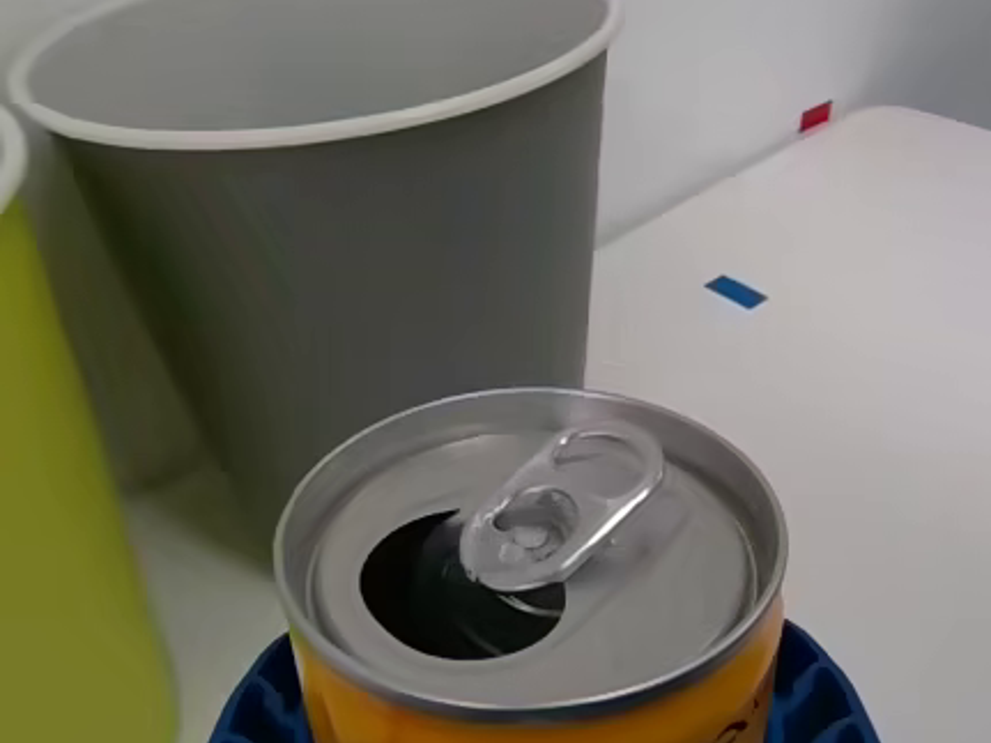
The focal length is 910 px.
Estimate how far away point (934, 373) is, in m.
0.497
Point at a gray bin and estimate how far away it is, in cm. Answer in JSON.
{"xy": [311, 210], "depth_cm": 25.1}
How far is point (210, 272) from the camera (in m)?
0.270
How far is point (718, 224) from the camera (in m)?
0.641
